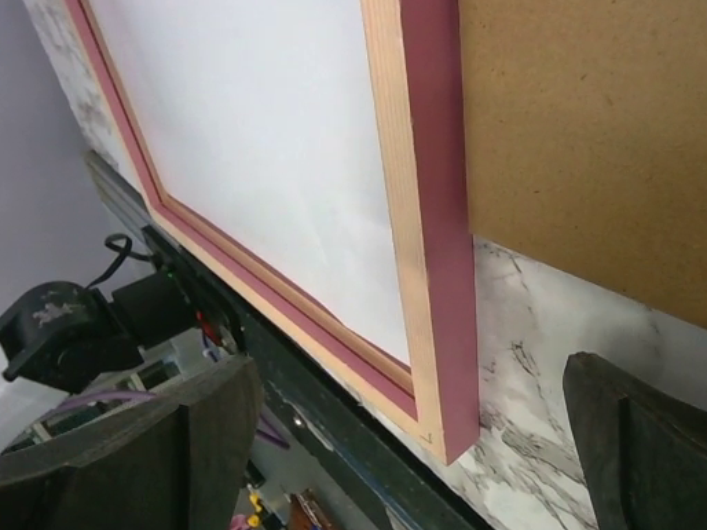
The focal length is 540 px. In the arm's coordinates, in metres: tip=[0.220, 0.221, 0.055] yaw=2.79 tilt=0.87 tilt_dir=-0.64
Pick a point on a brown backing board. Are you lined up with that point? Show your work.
Brown backing board: pixel (667, 113)
Going straight down, the gripper lands at: (514, 301)
Gap right in the picture ≈ 0.036 m
Gap up in the picture ≈ 0.071 m
Picture right, in the arm's axes = (cos(yaw), sin(yaw)) = (cos(2.79), sin(2.79)) = (-0.939, 0.344)
Picture up, in the arm's axes = (-sin(yaw), cos(yaw)) = (-0.344, -0.939)
Move = gap right × picture right + gap up × picture up = 0.036 × (-0.939, 0.344) + 0.071 × (-0.344, -0.939) = (-0.058, -0.054) m
Target = tip + move = (0.220, 0.221) + (-0.058, -0.054) = (0.162, 0.167) m
Distance to move = √((-0.058)² + (-0.054)²) = 0.079 m
Lined up (within 0.02 m)? 0.079 ≥ 0.02, so no
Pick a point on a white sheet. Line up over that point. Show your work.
White sheet: pixel (240, 57)
Going straight down, the gripper lands at: (514, 301)
Gap right in the picture ≈ -0.159 m
Gap up in the picture ≈ 0.047 m
Picture right, in the arm's axes = (cos(yaw), sin(yaw)) = (cos(2.79), sin(2.79)) = (-0.939, 0.344)
Picture up, in the arm's axes = (-sin(yaw), cos(yaw)) = (-0.344, -0.939)
Move = gap right × picture right + gap up × picture up = -0.159 × (-0.939, 0.344) + 0.047 × (-0.344, -0.939) = (0.133, -0.099) m
Target = tip + move = (0.220, 0.221) + (0.133, -0.099) = (0.353, 0.122) m
Distance to move = √(0.133² + (-0.099)²) = 0.166 m
Already lined up (within 0.02 m)? 0.166 ≥ 0.02, so no
